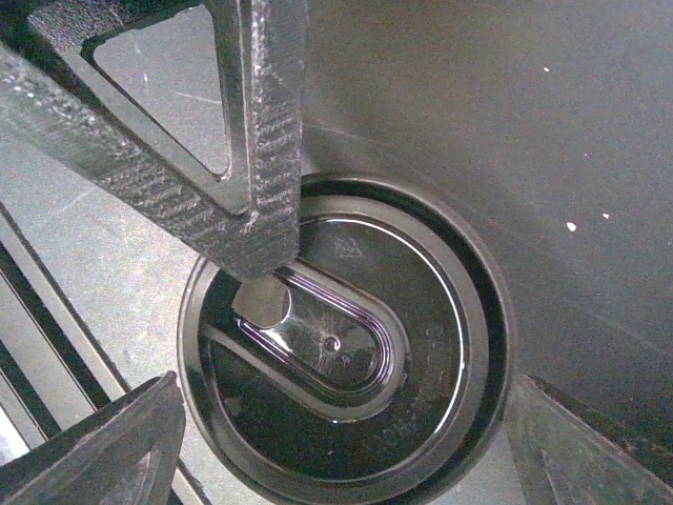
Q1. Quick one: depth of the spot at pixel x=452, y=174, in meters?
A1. 0.21 meters

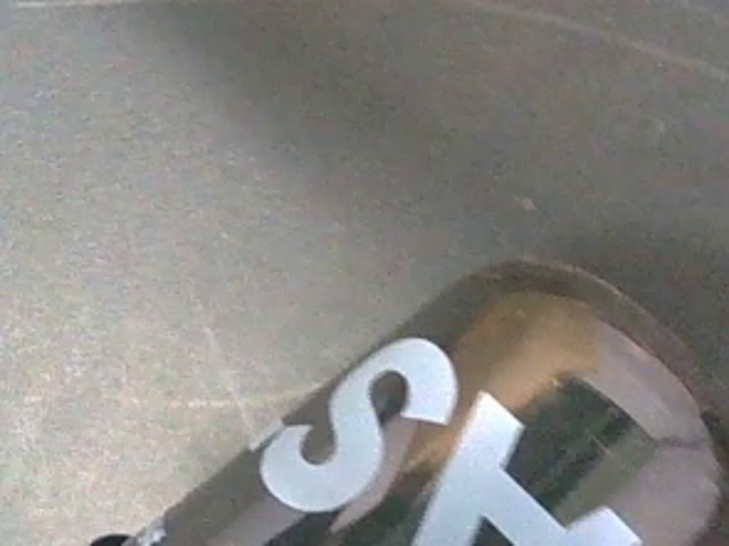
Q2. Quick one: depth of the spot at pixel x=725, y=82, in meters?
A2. 0.19 meters

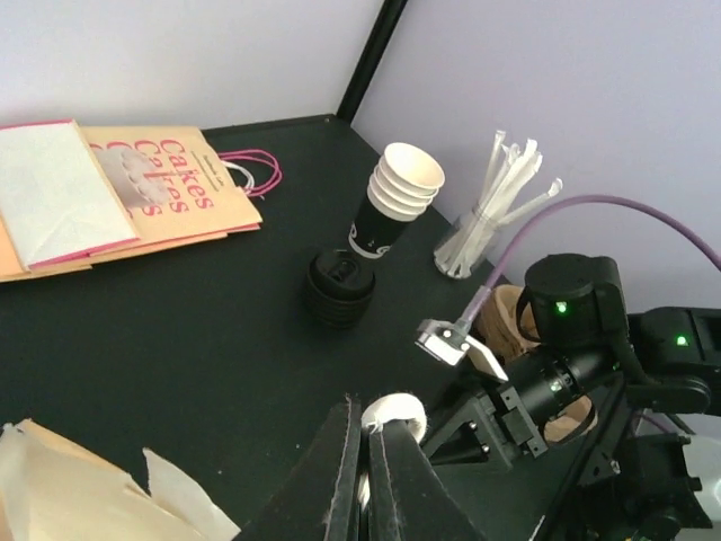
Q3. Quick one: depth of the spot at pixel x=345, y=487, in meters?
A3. 0.06 meters

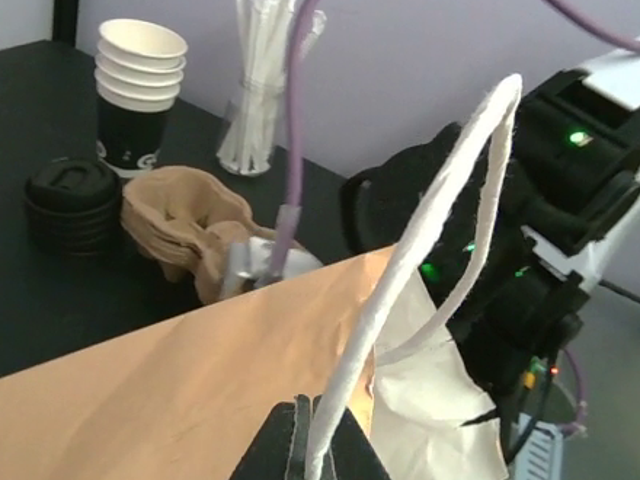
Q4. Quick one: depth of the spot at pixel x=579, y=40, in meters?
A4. 0.68 meters

